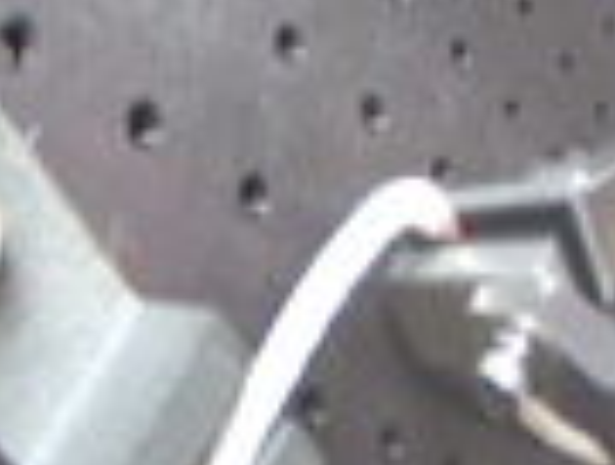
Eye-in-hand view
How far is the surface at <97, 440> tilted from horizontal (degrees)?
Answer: 89 deg
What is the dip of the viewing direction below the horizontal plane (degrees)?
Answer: 50 deg
